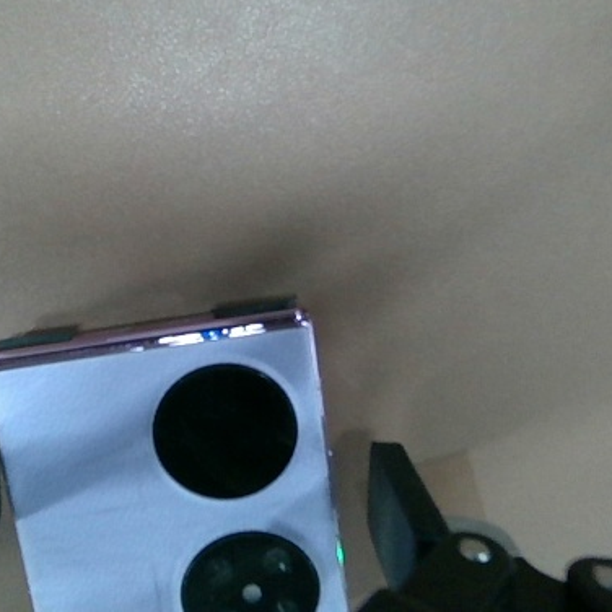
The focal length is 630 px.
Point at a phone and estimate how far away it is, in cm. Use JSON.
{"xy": [163, 441], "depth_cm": 13.7}
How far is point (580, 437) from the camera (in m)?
0.161
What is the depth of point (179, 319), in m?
0.151
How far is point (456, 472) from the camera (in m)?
0.161
